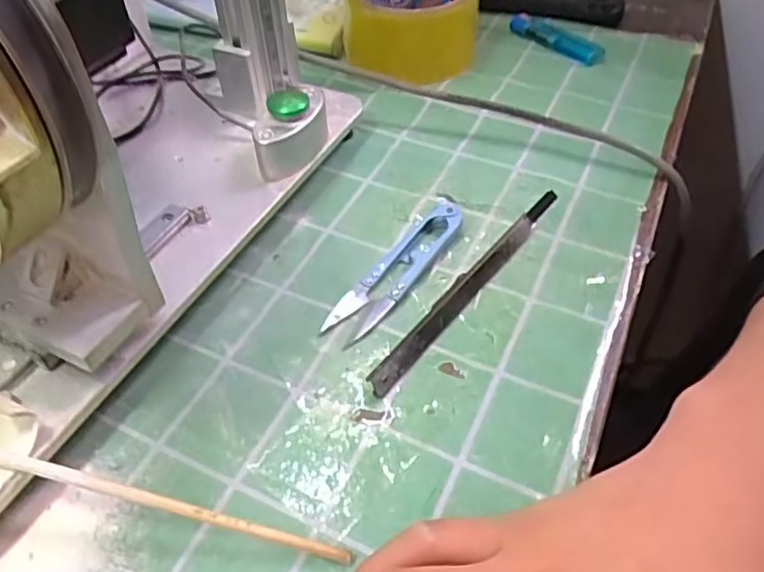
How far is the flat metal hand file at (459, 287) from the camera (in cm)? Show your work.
Endpoints: (553, 191), (373, 390)
Real size ≈ 13.4 cm
Size in the image = √((553 - 373)² + (390 - 191)²) = 268 px
Focal length ≈ 630 px
Distance from the camera = focal length × real size / size in the image = 630 × 13.4 / 268 = 31.5 cm
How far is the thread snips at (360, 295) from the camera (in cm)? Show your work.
Endpoints: (451, 201), (320, 334)
Real size ≈ 9.5 cm
Size in the image = √((451 - 320)² + (334 - 201)²) = 187 px
Distance from the camera = focal length × real size / size in the image = 630 × 9.5 / 187 = 32.0 cm
